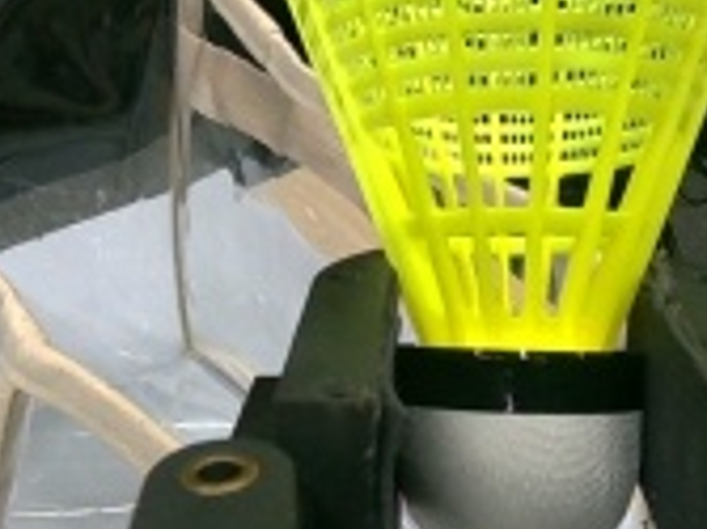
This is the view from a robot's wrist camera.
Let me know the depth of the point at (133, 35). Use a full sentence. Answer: Looking through the camera, the point at (133, 35) is about 13.7 inches away.
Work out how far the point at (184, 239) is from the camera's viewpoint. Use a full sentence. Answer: The estimated depth of the point at (184, 239) from the camera is 16.6 inches.
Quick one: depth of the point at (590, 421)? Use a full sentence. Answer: The image puts the point at (590, 421) at a depth of 3.4 inches.
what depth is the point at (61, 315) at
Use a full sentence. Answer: Looking through the camera, the point at (61, 315) is about 18.4 inches away.
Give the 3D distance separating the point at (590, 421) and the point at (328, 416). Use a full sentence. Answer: The vector from the point at (590, 421) to the point at (328, 416) has a length of 1.1 inches.
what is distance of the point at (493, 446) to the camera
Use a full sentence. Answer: From where the picture was taken, the point at (493, 446) is about 3.4 inches away.
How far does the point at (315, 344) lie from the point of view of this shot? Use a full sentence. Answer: From the viewpoint of this photo, the point at (315, 344) is 3.4 inches away.
